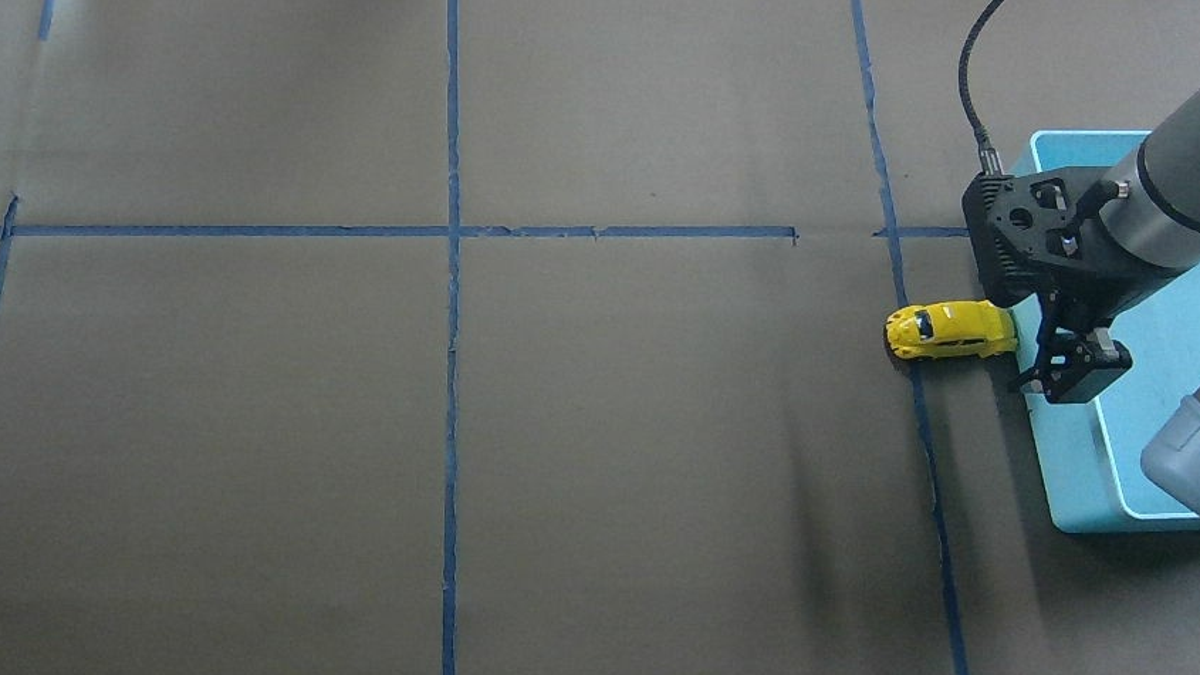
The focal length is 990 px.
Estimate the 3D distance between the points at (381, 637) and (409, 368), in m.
0.223
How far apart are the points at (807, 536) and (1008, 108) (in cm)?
47.3
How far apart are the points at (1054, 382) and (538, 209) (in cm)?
43.2
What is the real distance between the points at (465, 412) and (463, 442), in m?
0.026
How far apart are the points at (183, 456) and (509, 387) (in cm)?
27.7
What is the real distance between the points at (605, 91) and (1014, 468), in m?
0.489
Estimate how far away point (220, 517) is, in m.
0.804
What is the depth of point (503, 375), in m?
0.852
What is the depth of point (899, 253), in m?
0.894
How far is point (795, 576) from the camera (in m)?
0.792
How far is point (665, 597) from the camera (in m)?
0.787
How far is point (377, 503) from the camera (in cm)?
81.0
